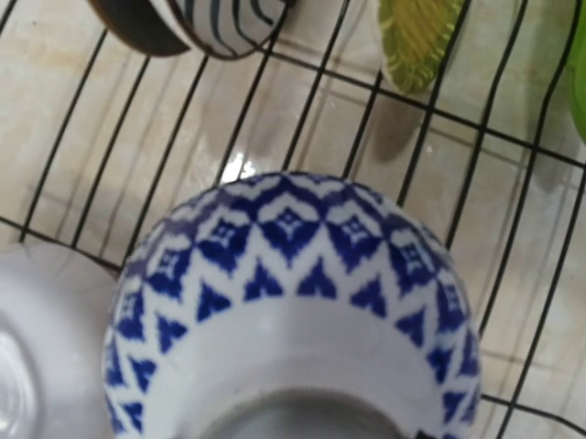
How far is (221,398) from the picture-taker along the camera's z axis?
0.092 meters

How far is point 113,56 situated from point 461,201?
190 mm

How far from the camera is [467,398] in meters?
0.104

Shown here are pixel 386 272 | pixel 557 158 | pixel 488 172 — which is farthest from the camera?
pixel 488 172

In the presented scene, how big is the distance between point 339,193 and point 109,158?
155mm

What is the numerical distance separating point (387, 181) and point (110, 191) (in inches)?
5.43

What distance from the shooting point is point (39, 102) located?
0.756 feet

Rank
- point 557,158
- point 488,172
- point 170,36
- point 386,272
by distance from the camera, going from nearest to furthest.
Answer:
point 386,272 < point 170,36 < point 557,158 < point 488,172

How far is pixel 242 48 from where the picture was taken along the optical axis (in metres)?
0.184

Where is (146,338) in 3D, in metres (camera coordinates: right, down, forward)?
(-0.031, 0.026, 0.100)

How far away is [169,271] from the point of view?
10.4cm

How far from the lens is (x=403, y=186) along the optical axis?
0.203m

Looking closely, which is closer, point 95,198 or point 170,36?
point 170,36

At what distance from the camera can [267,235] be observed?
0.102 m

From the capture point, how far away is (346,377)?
91mm

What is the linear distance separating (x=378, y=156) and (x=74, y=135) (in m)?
0.156

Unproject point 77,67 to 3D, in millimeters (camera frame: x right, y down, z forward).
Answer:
(-113, -82, 231)

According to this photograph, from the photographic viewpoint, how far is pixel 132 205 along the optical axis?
226 millimetres

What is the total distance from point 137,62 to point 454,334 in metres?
0.204

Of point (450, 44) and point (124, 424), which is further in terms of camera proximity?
point (450, 44)

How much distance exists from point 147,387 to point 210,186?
138 mm

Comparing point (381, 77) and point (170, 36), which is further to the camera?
point (381, 77)

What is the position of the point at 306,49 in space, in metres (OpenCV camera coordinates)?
(0.009, -0.086, 0.229)
